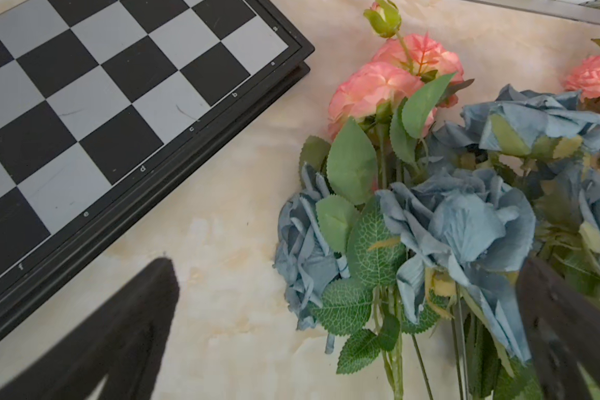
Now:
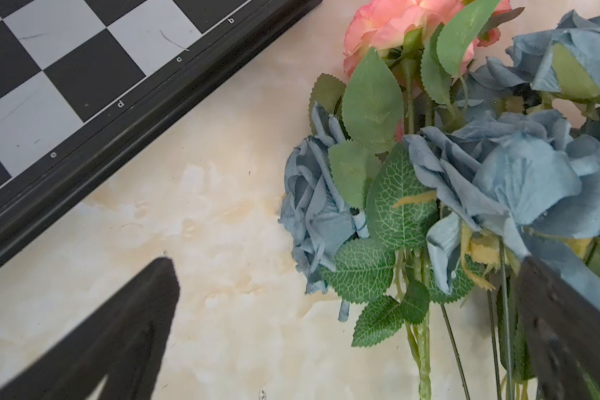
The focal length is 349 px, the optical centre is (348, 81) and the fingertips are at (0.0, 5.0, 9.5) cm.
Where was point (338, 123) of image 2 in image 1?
[324, 179]
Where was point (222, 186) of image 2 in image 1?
[224, 236]
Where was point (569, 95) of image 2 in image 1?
[509, 152]
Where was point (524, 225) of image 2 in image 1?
[469, 261]
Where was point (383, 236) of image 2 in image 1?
[362, 275]
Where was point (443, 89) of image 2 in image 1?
[408, 150]
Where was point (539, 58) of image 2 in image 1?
[483, 124]
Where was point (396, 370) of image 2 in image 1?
[376, 397]
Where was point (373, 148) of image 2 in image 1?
[352, 201]
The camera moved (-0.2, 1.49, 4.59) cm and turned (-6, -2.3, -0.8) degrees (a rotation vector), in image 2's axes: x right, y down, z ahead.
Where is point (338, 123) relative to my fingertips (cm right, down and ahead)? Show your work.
In image 1: (324, 179)
Lens distortion: small, but non-square pixels can throw off triangulation
Depth by eye ≈ 18.7 cm
Right of the camera ≈ -0.5 cm
Down from the camera ≈ 2.1 cm
From the fingertips = (right, down, depth) - fingertips = (-0.5, 2.1, 18.7) - (0.0, 5.0, 9.5) = (-0.5, -2.9, 9.2) cm
Between the fingers? no
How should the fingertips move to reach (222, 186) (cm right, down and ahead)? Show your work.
In image 1: (224, 236)
Lens distortion: small
Corrected for the turn = (224, 236) rotated by (6, 2.3, 0.8) degrees = (242, 191)
Shift in x = 242 - 222 = 20 px
Pixels from centre = 242 - 348 = -106 px
Depth = (focal length * move right - pixels from centre * move ahead) / shift = (349 * (-0.2) - (-106) * 4.59) / 20 = (-69.8 - (-486.54)) / 20 = 416.74 / 20 = 20.8 cm
Right of the camera ≈ -7.5 cm
Down from the camera ≈ 5.9 cm
From the fingertips = (right, down, depth) - fingertips = (-7.5, 5.9, 20.8) - (0.0, 5.0, 9.5) = (-7.5, 0.9, 11.3) cm
Between the fingers? no
